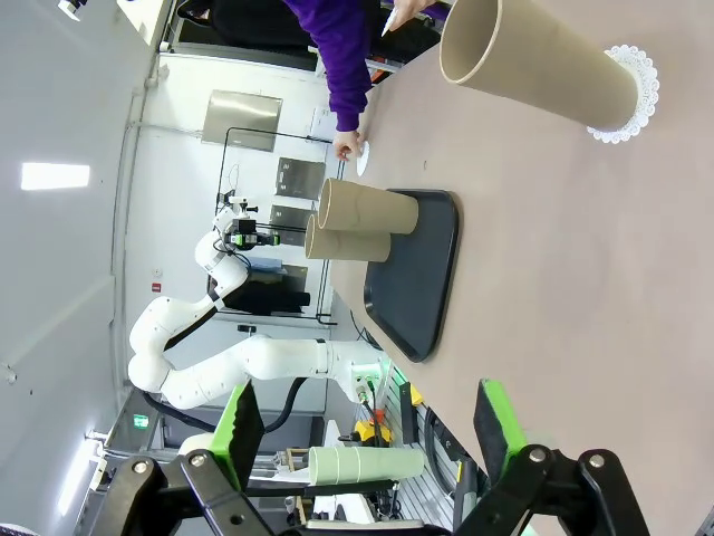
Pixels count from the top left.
Relative to pixel (401, 136), how far back does pixel (289, 262) sit? No need to be exact.
12ft more distance.
Checking: how far is pixel (167, 181) from my camera right now? No need to be exact.
Pixel (167, 181) sits about 13ft away.
how far between pixel (401, 136) and pixel (319, 288)
No need to be exact.
Close to 13ft.
What's the distance to pixel (46, 145) from the camera position? No need to be exact.
Looks like 6ft.
Depth-wise, which is further back, pixel (319, 288) or pixel (386, 259)?
The more distant is pixel (319, 288).
So how far away from us is pixel (118, 319) in this picture? No need to be exact.
That's 13ft.
